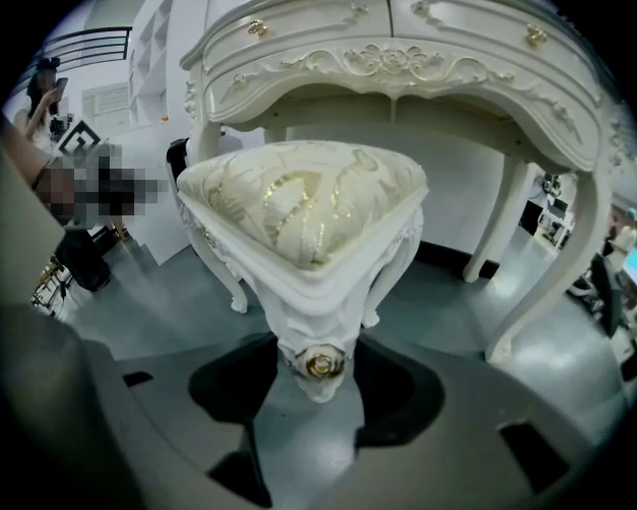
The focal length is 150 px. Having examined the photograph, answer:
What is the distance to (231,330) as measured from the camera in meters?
0.400

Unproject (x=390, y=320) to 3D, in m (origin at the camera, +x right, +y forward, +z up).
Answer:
(0.228, 0.436, -0.206)

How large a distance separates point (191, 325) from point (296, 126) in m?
0.856

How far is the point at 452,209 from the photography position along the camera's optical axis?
1.592ft

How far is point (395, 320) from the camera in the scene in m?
0.434

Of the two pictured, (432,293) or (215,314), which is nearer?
(215,314)

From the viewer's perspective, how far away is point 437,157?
1.344 ft

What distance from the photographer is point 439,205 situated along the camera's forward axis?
1.653 feet

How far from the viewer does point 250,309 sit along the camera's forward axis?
46.5 cm

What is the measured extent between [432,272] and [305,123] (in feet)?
2.609

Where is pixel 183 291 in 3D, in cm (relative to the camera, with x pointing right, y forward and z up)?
(-58.0, 51.9, -15.3)

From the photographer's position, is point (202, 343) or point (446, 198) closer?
point (202, 343)

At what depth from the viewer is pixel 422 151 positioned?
42.3 cm

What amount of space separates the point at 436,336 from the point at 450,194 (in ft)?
1.675

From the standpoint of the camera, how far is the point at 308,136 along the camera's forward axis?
54.4cm

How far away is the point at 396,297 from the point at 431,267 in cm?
27.5

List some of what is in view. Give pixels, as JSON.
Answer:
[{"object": "stool", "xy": [306, 198]}]

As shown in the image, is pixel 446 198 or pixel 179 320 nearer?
pixel 179 320
